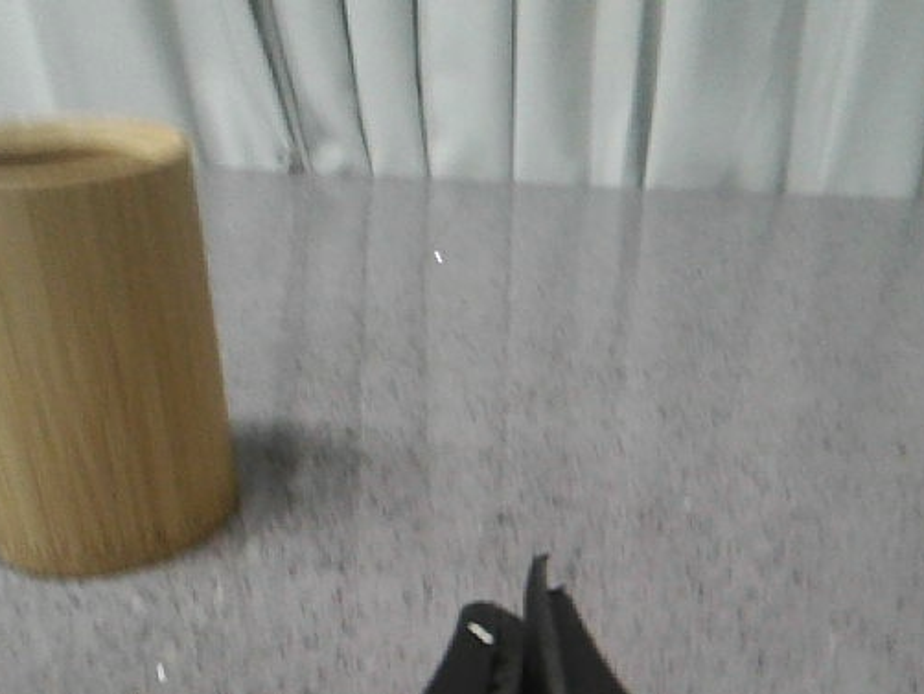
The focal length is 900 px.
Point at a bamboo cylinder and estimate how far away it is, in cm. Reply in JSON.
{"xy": [78, 341], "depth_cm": 25.1}
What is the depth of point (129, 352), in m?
0.259
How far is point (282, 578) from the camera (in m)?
0.289
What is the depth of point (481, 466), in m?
0.352
